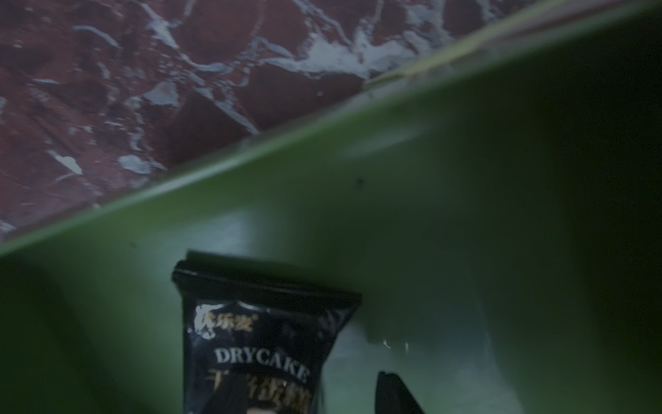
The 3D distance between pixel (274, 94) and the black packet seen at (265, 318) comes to 97 mm.
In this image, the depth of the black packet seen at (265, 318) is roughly 104 mm.
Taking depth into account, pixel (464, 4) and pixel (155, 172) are 169 mm apart.
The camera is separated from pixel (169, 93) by 144 mm.
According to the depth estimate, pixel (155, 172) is 149 mm from the camera.
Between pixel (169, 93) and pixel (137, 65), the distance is 16 mm.
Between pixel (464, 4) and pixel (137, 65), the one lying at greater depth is pixel (464, 4).
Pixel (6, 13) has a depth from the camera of 124 mm.
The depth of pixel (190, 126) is 150 mm.
